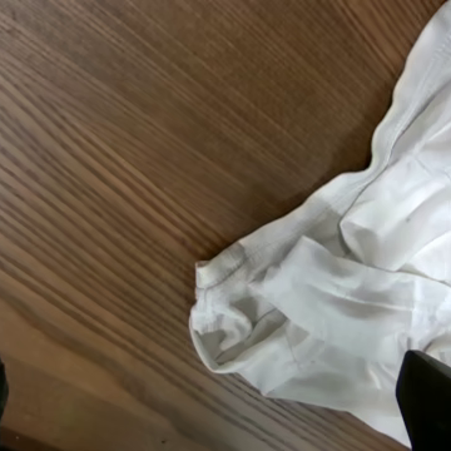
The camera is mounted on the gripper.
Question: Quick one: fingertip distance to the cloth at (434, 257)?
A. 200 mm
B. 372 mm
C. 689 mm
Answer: A

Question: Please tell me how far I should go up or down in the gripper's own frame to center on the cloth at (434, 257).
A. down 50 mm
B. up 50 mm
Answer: A

